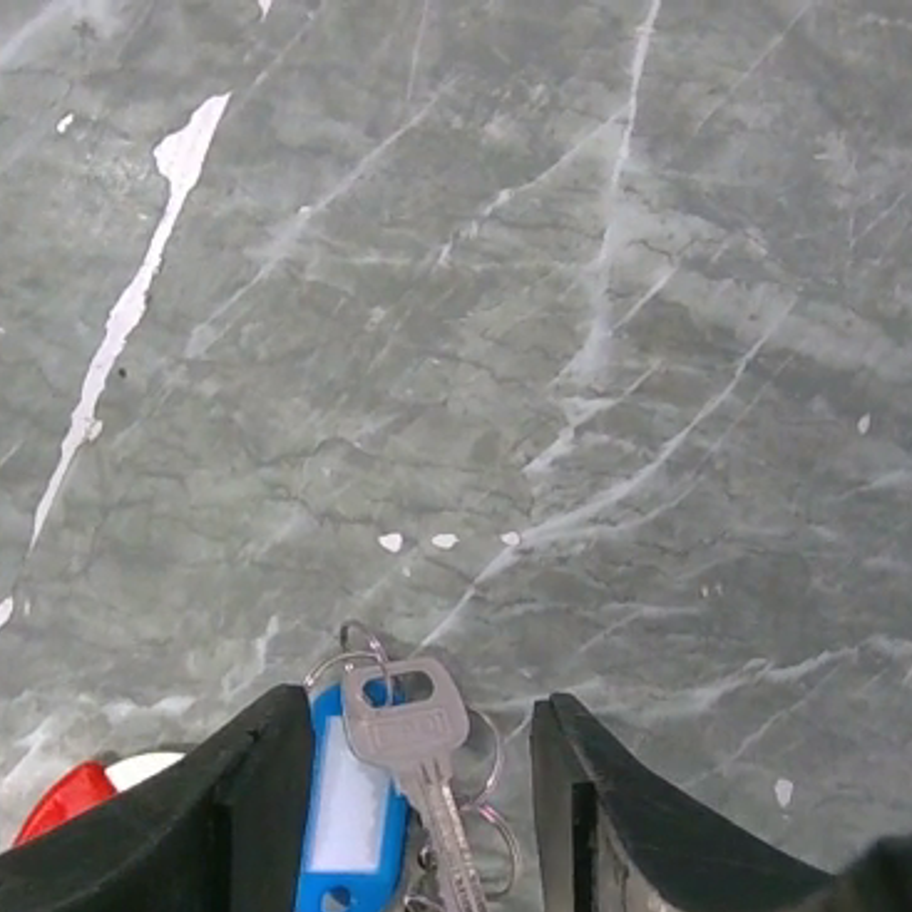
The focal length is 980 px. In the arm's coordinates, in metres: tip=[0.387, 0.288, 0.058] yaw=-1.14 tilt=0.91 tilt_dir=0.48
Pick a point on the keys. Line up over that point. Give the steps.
Keys: pixel (398, 714)
Spot straight below the gripper: (457, 679)
Gap right in the picture ~ -0.011 m
Gap up in the picture ~ -0.007 m
Picture right, in the arm's axes = (cos(yaw), sin(yaw)) = (cos(-1.14), sin(-1.14)) = (0.418, -0.909)
Picture up, in the arm's axes = (-sin(yaw), cos(yaw)) = (0.909, 0.418)
Move = gap right * picture right + gap up * picture up = -0.011 * (0.418, -0.909) + (-0.007) * (0.909, 0.418) = (-0.011, 0.007) m
Goal = tip + move = (0.387, 0.288) + (-0.011, 0.007) = (0.376, 0.295) m
Length of the move = sqrt((-0.011)**2 + 0.007**2) = 0.013 m
Lined up already (within 0.02 m)? 0.013 < 0.02, so yes
